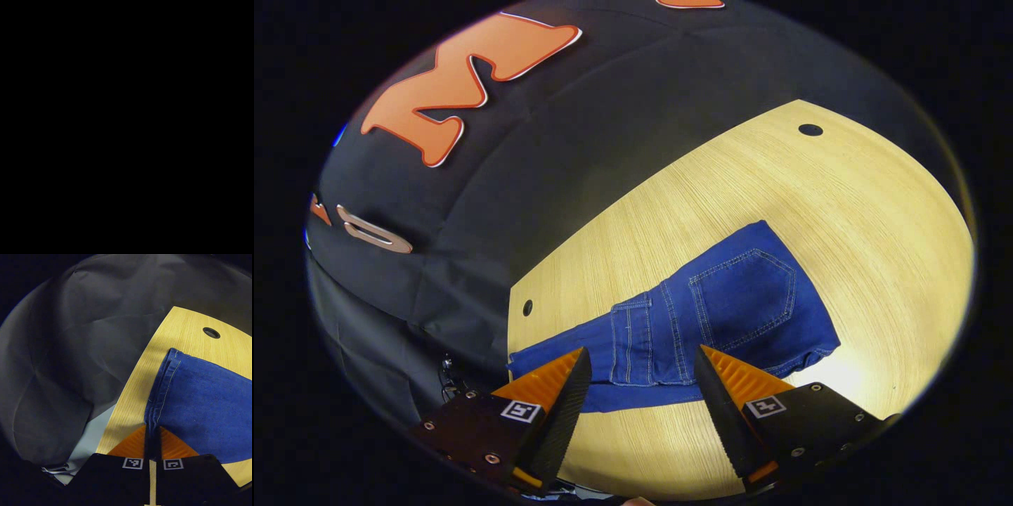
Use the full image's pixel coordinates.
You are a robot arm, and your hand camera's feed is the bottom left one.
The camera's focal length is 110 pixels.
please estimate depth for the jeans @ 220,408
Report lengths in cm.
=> 11.6 cm.
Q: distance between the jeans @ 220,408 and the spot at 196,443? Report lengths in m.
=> 0.071 m.
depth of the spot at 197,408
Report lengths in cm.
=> 12.5 cm.
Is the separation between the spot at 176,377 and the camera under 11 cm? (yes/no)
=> No.
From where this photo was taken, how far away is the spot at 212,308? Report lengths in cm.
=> 23.5 cm.
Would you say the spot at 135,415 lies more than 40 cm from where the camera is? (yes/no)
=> No.
